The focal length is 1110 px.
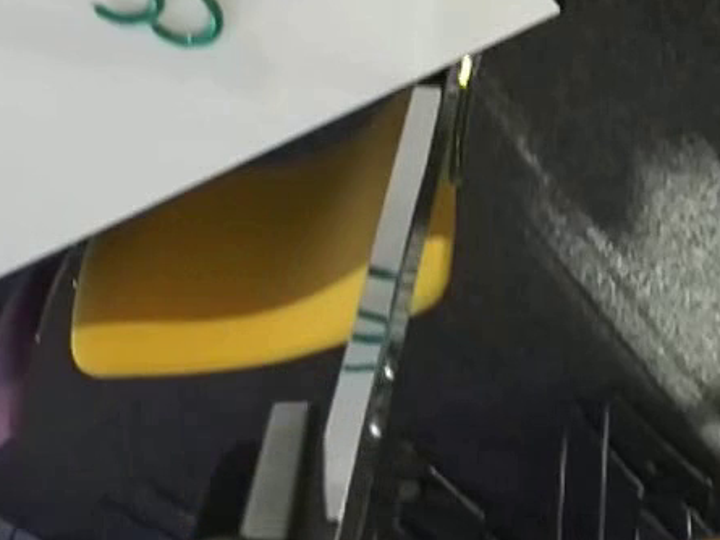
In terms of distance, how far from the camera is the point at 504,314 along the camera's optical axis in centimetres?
223.2

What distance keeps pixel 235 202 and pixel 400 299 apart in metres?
0.53

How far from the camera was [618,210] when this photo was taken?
1.93m

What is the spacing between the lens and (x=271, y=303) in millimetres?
1073

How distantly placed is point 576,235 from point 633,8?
0.51m

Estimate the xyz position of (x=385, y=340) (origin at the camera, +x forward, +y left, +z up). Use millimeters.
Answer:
(651, -16, -42)

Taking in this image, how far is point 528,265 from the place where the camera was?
2.10m

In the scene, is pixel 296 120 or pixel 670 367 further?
pixel 670 367

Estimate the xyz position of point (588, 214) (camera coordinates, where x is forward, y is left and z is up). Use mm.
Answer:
(1954, -406, 98)

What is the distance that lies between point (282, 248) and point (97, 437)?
2.21 metres

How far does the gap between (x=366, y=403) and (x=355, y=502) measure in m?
0.06

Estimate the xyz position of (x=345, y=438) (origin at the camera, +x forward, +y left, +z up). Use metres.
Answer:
(0.610, 0.007, -0.094)

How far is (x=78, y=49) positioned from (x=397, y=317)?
346 mm

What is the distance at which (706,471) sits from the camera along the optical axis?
2518mm

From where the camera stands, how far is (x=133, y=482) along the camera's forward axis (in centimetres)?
334.5

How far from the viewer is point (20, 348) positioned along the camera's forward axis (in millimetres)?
1394

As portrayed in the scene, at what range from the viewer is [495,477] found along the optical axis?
9.014 ft

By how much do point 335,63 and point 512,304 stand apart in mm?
1463

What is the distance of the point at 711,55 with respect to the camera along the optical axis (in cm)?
162.4
